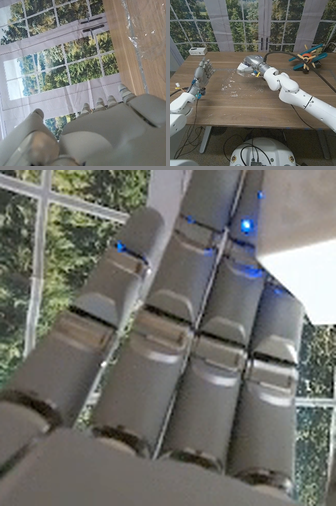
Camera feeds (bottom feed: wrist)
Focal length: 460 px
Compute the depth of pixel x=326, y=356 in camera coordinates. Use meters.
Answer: approximately 0.760 m
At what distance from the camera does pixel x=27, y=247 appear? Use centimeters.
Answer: approximately 51.1 cm
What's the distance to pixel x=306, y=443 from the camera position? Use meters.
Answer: approximately 0.749 m
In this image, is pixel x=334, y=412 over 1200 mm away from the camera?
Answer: no
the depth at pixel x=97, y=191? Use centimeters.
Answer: approximately 54.4 cm
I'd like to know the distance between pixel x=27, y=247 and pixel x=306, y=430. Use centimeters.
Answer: approximately 49.9 cm
